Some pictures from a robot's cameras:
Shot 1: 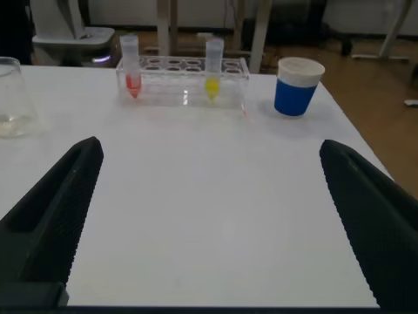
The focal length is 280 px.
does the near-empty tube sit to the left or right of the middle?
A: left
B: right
A
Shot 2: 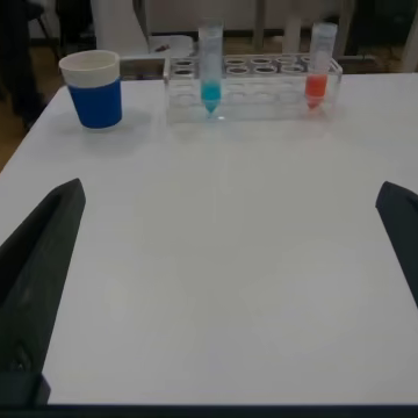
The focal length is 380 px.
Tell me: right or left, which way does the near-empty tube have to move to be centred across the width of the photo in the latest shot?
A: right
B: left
B
